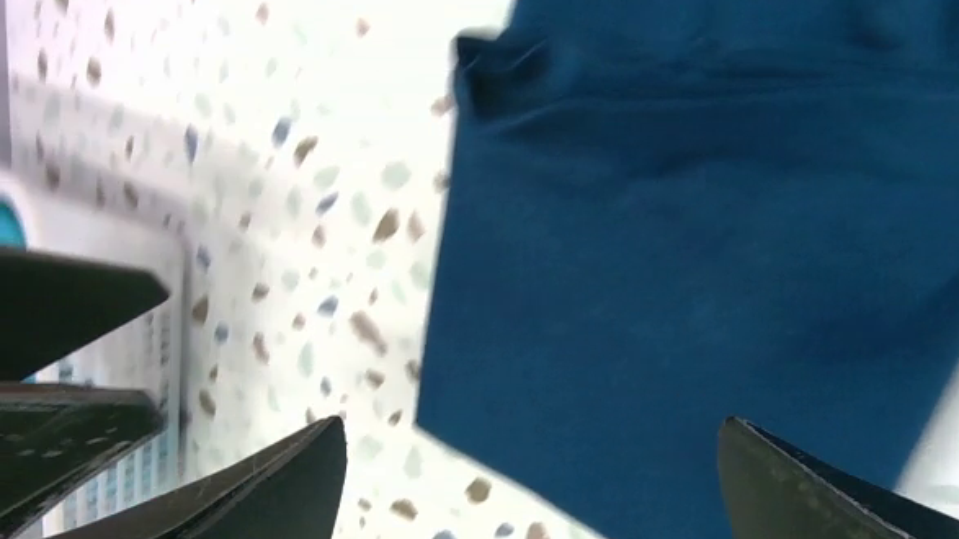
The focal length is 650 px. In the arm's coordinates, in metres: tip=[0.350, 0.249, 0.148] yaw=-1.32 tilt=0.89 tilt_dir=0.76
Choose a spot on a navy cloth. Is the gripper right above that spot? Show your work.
Navy cloth: pixel (745, 172)
Where the gripper would land: (692, 366)
Error right in the image: about 0.019 m
Error up in the image: about 0.071 m
Image right, in the arm's axes = (cos(yaw), sin(yaw)) = (cos(-1.32), sin(-1.32)) = (0.248, -0.969)
Image up, in the arm's axes = (-sin(yaw), cos(yaw)) = (0.969, 0.248)
Move = error right * image right + error up * image up = 0.019 * (0.248, -0.969) + 0.071 * (0.969, 0.248) = (0.074, -0.001) m
New position = tip + move = (0.350, 0.249) + (0.074, -0.001) = (0.424, 0.248) m
Distance to move = sqrt(0.074^2 + (-0.001)^2) = 0.074 m
Lined up (within 0.02 m)? 0.074 >= 0.02, so no
